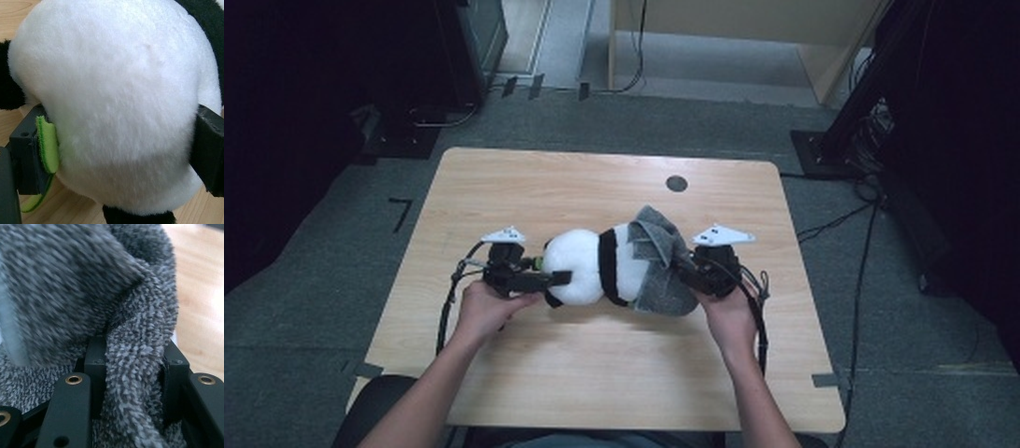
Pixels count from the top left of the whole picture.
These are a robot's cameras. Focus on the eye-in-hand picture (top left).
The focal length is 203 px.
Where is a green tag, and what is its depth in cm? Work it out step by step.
Pixel: (48, 144)
Edges: (44, 116), (52, 174)
Apparent size = sqrt((52 - 44)^2 + (174 - 116)^2) = 59 px
Real size: about 2.3 cm
Distance from the camera = focal length * real size / apparent size = 203 * 2.3 / 59 = 7.9 cm
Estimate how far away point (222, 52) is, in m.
0.106
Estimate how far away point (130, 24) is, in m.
0.076
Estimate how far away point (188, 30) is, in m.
0.094
